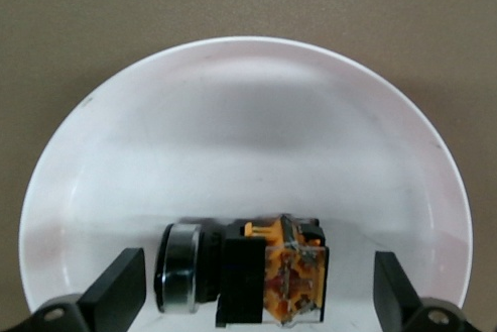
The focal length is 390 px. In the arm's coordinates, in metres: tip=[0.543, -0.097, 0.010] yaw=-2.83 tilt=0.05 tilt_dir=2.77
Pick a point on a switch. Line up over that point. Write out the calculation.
Switch: at (266, 281)
Going straight down, the gripper lands at: (263, 260)
Gap right in the picture ≈ 0.001 m
Gap up in the picture ≈ -0.003 m
Picture right, in the arm's axes = (cos(yaw), sin(yaw)) = (cos(-2.83), sin(-2.83)) = (-0.952, -0.307)
Picture up, in the arm's axes = (-sin(yaw), cos(yaw)) = (0.307, -0.952)
Move = gap right * picture right + gap up * picture up = 0.001 * (-0.952, -0.307) + (-0.003) * (0.307, -0.952) = (-0.002, 0.003) m
New position = tip + move = (0.543, -0.097) + (-0.002, 0.003) = (0.541, -0.094) m
Distance to move = sqrt((-0.002)^2 + 0.003^2) = 0.004 m
Lined up before moving (within 0.02 m)? 0.004 < 0.02, so yes
